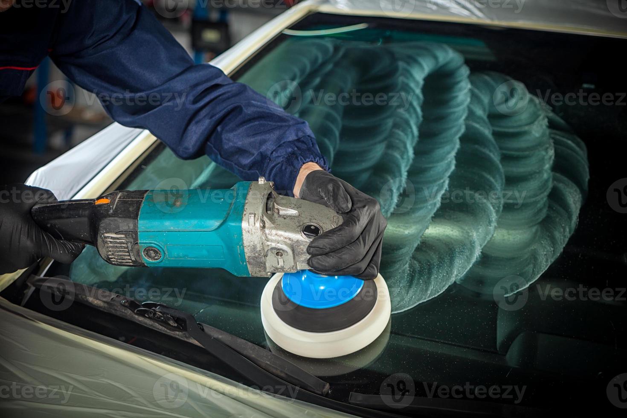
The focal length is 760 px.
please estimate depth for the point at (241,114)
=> 1201 millimetres.
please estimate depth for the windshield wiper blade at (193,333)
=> 989 millimetres.
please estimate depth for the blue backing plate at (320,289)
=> 1020 millimetres.
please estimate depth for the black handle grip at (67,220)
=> 1046 millimetres.
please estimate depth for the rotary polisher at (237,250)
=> 998 millimetres.
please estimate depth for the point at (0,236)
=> 1032 millimetres.
